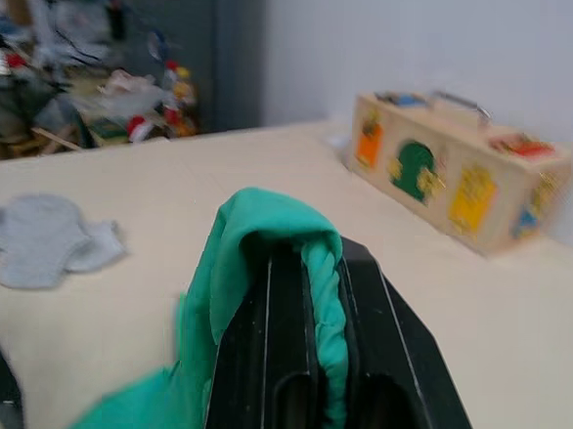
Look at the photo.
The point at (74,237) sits 0.440 meters from the camera.
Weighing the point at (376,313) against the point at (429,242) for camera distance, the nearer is the point at (376,313).
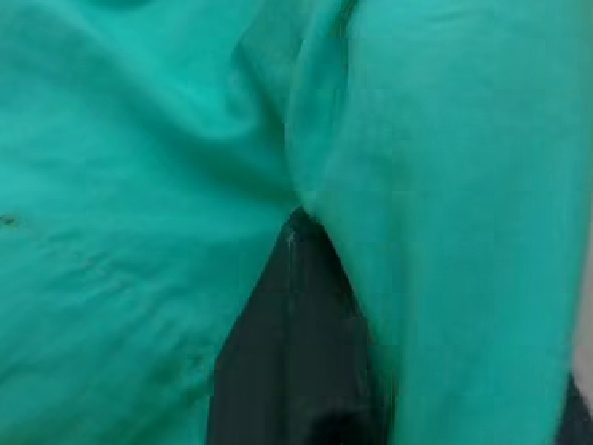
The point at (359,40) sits 0.080 meters from the camera.
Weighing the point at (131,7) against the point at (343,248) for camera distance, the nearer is the point at (343,248).
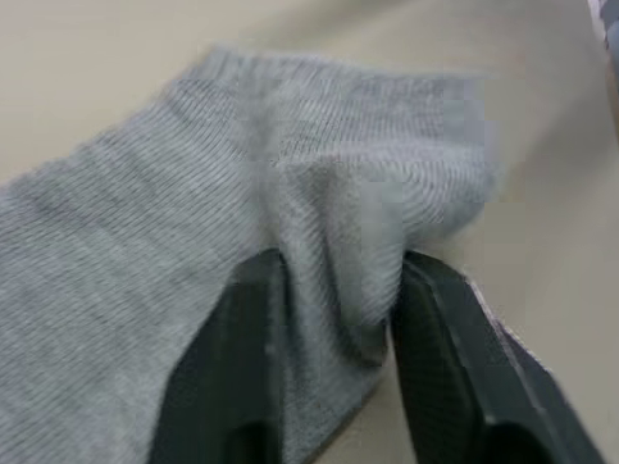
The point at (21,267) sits 0.089 meters from the camera.
